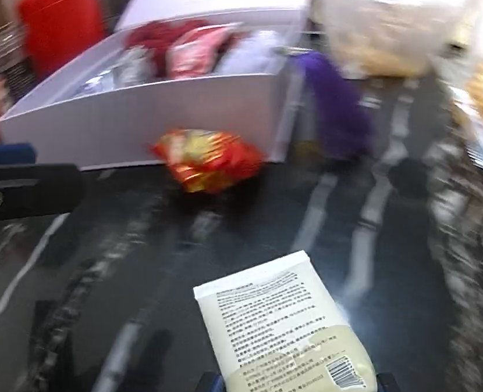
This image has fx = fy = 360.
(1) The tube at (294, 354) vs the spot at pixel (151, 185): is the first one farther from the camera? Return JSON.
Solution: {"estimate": false}
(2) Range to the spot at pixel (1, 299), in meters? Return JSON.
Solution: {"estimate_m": 0.173}
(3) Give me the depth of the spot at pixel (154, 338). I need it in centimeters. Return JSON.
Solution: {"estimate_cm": 14.0}
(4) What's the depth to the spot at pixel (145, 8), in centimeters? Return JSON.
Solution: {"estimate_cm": 40.4}
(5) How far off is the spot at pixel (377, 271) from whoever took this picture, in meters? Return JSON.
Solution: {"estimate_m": 0.150}
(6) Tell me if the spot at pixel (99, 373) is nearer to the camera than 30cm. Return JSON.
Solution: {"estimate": true}
